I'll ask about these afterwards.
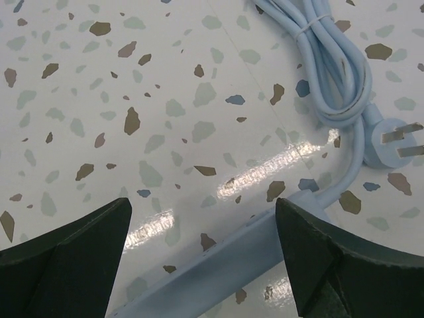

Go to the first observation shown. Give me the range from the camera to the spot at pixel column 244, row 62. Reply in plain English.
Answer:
The spot at pixel column 244, row 62 has a depth from the camera of 225mm.
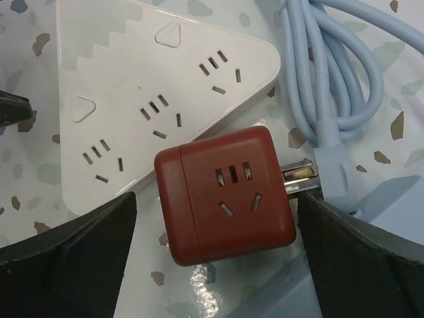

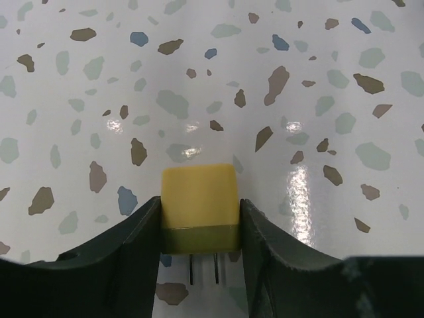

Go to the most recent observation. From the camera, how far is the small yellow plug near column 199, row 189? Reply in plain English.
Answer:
The depth of the small yellow plug near column 199, row 189 is 133mm.
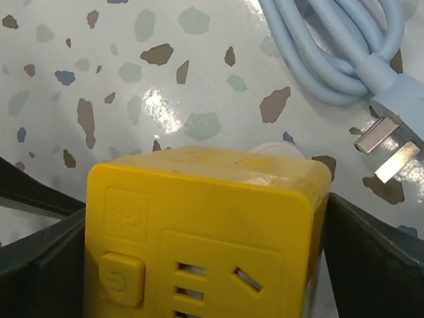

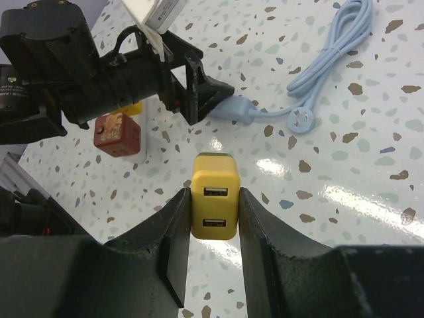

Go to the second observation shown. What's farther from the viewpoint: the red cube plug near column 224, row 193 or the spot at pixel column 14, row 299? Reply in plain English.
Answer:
Measured from the camera, the farther of the red cube plug near column 224, row 193 and the spot at pixel column 14, row 299 is the red cube plug near column 224, row 193.
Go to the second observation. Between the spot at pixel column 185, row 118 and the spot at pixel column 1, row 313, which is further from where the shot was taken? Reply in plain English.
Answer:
Given the spot at pixel column 1, row 313 and the spot at pixel column 185, row 118, the farther one from the lens is the spot at pixel column 185, row 118.
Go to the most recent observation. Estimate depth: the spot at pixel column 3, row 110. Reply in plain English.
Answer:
The estimated depth of the spot at pixel column 3, row 110 from the camera is 247mm.
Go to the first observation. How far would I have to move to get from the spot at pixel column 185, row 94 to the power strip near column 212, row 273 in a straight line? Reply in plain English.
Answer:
As the crow flies, the spot at pixel column 185, row 94 to the power strip near column 212, row 273 is 145mm.
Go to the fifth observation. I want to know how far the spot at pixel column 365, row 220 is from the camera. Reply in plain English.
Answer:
The range from the camera to the spot at pixel column 365, row 220 is 307mm.
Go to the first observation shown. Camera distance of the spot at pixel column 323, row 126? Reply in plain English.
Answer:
The image puts the spot at pixel column 323, row 126 at a depth of 208mm.
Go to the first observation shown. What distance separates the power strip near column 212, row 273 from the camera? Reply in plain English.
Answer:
From the lens, the power strip near column 212, row 273 is about 158mm away.
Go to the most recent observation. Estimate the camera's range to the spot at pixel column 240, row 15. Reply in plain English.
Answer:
By my estimate, the spot at pixel column 240, row 15 is 482mm from the camera.
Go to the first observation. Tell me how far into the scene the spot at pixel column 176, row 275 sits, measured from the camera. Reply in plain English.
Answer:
Looking through the camera, the spot at pixel column 176, row 275 is about 160mm away.
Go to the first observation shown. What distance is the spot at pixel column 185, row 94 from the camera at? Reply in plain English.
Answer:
From the lens, the spot at pixel column 185, row 94 is about 224mm away.
